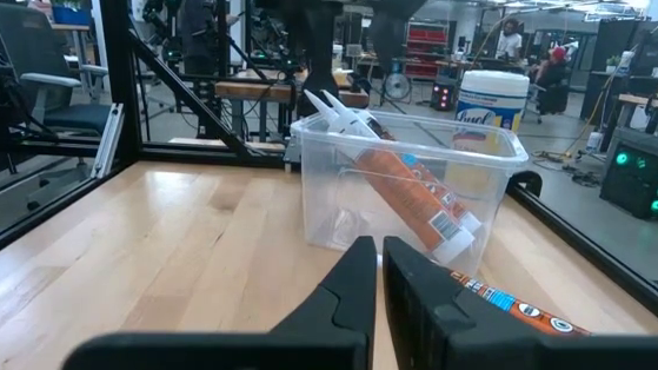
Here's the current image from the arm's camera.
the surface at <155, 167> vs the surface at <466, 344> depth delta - 25.9 in.
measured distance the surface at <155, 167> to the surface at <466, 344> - 29.3 in.
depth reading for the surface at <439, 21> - 164.9 in.
